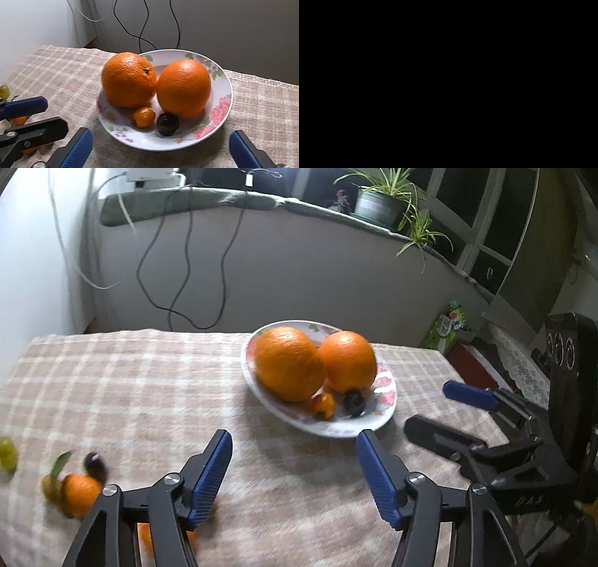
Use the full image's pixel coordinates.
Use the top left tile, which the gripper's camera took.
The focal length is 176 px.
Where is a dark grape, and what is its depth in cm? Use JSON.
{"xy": [167, 124], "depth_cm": 18.8}
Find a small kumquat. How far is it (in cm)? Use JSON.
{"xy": [143, 117], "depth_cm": 20.4}
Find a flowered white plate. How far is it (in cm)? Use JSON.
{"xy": [223, 118], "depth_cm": 17.8}
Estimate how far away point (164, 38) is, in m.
0.62
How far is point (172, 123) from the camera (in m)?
0.19
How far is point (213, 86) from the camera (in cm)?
23.5
